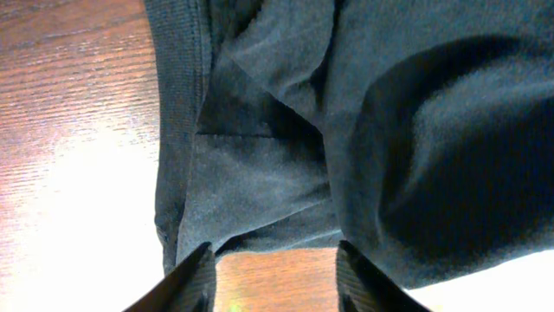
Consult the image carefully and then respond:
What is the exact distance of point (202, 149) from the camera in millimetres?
106

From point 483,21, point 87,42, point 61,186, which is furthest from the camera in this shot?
point 61,186

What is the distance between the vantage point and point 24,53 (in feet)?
0.37

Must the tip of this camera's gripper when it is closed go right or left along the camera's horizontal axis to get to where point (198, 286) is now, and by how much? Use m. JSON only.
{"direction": "left", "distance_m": 0.020}

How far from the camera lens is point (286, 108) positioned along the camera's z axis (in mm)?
109

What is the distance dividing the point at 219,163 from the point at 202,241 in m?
0.04

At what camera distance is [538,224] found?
8.8 cm

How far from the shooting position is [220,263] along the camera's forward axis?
19.3cm

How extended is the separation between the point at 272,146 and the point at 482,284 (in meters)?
0.23

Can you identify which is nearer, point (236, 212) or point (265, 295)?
point (236, 212)

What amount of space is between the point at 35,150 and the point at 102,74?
5.9 centimetres

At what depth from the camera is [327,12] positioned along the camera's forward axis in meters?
0.09

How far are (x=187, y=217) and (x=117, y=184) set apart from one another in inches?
2.43

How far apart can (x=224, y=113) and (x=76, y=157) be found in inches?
3.55

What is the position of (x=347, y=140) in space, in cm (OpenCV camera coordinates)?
(2.7, -0.6, 10.8)

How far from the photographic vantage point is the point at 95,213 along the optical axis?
0.535ft

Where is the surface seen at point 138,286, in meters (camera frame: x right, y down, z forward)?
(-0.103, 0.095, 0.204)

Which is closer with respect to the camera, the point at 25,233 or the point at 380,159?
the point at 380,159

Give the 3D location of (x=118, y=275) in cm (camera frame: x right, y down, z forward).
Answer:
(-11.2, 8.3, 19.6)

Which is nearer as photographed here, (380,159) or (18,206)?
(380,159)

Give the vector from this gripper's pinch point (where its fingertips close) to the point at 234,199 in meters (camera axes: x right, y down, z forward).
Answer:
(-0.017, -0.016, 0.023)

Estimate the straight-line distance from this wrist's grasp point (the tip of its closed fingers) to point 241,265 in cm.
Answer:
11.2

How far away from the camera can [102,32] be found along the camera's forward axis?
11.0 centimetres

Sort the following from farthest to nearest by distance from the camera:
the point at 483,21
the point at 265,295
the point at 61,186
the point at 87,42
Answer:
the point at 265,295 > the point at 61,186 > the point at 87,42 > the point at 483,21

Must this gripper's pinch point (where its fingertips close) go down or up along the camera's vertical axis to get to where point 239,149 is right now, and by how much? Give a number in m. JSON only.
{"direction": "up", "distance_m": 0.036}

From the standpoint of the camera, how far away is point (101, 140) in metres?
0.14

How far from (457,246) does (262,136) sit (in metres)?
0.08
